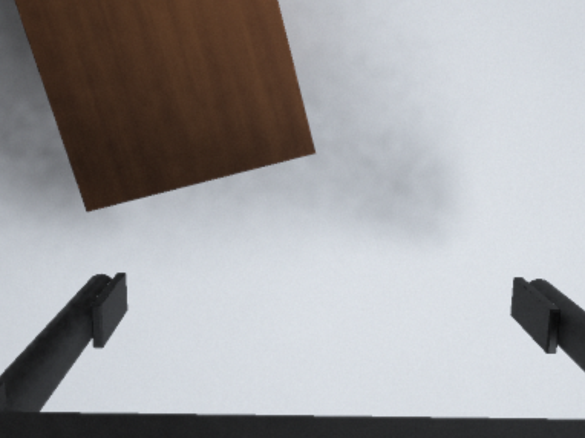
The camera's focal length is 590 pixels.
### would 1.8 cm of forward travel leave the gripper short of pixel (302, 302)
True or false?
True

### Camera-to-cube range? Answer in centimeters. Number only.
12.6

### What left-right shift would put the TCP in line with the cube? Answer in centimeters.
3.5 left

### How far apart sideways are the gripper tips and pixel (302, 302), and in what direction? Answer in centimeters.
0.3 left

